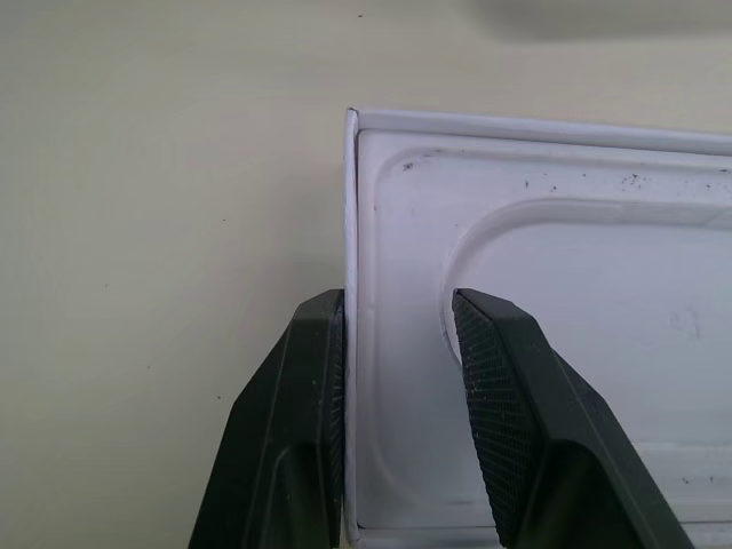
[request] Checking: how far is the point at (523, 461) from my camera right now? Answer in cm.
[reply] 6 cm or so.
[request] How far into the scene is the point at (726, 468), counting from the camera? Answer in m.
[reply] Roughly 0.10 m from the viewpoint.
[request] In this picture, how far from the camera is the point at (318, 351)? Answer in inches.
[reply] Approximately 3 in.
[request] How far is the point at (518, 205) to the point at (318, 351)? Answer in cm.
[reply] It's about 7 cm.
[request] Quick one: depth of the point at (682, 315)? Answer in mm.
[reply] 117 mm, roughly.
